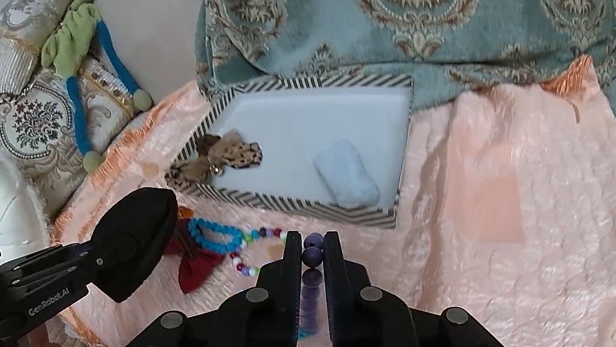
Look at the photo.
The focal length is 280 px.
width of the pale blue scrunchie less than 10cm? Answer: Yep
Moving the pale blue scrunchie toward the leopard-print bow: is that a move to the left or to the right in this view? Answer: Left
